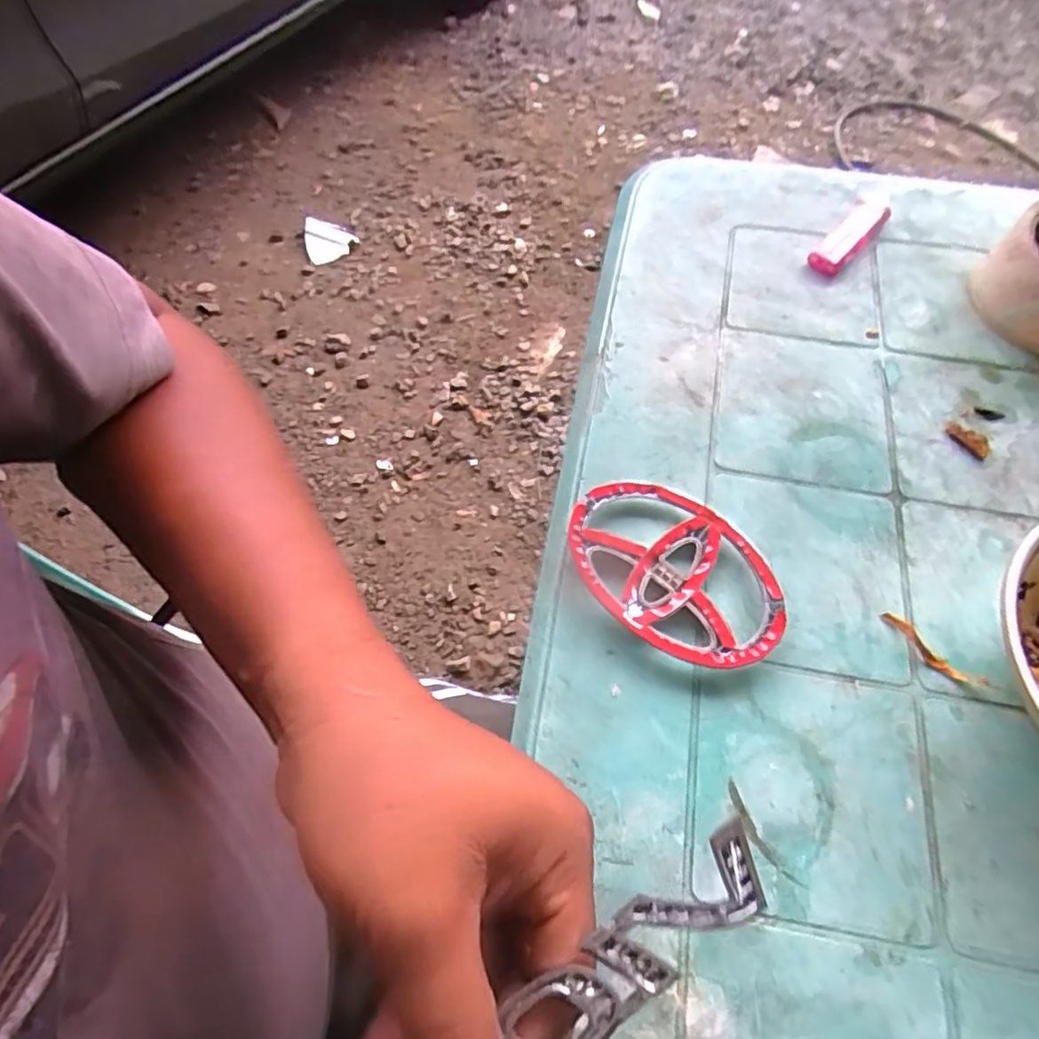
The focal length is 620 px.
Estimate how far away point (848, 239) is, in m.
0.420
